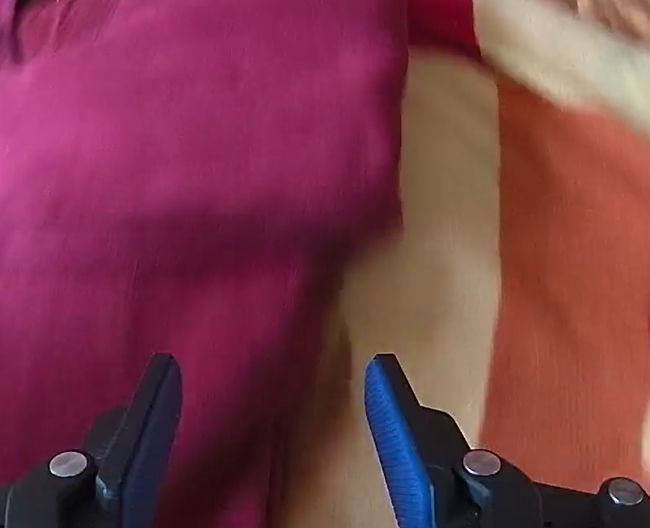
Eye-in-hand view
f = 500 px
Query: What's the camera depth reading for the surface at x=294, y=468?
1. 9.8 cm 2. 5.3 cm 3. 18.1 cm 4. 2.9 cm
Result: 3. 18.1 cm
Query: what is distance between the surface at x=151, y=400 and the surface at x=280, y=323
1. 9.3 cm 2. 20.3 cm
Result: 1. 9.3 cm
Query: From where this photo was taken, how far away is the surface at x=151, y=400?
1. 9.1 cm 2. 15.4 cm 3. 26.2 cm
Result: 1. 9.1 cm
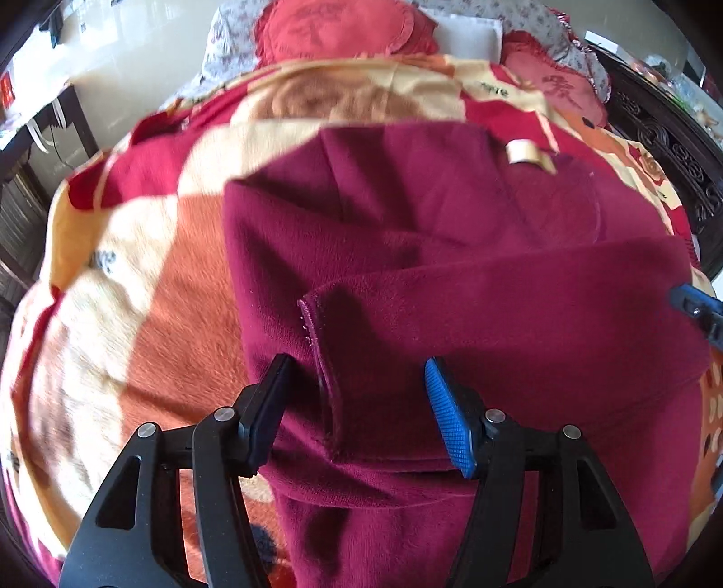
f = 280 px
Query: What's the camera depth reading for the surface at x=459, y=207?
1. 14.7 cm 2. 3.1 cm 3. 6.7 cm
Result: 1. 14.7 cm
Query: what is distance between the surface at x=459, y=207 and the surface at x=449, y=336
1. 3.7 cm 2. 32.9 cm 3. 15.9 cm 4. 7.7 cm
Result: 4. 7.7 cm
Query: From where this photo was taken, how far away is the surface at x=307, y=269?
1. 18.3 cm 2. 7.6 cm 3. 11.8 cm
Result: 3. 11.8 cm
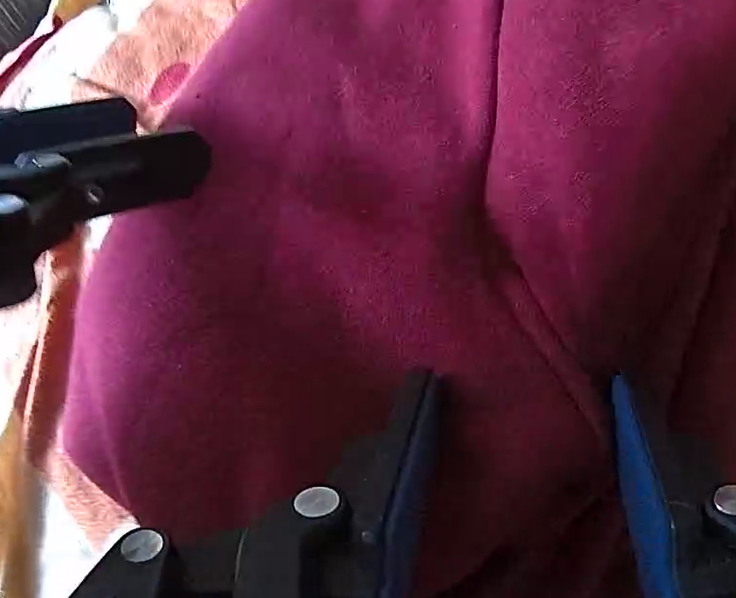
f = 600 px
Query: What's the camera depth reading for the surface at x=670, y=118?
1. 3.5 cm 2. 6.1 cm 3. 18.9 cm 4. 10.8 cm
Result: 4. 10.8 cm
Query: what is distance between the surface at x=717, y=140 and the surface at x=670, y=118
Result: 1.6 cm
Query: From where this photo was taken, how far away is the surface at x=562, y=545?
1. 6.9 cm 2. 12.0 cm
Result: 2. 12.0 cm
